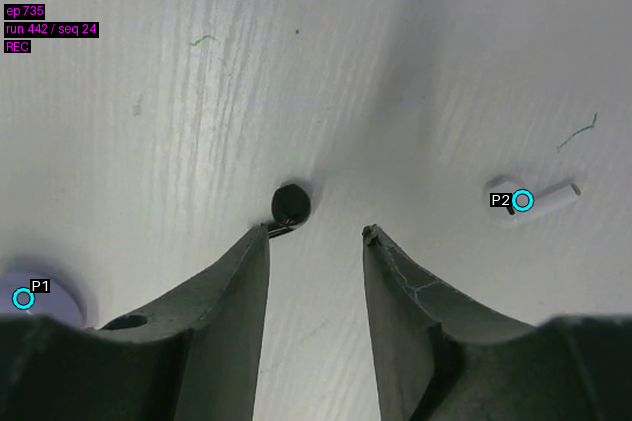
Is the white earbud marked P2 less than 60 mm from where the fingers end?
No
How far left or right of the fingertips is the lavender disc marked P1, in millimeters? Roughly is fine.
126 left
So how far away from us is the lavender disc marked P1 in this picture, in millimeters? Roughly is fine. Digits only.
194
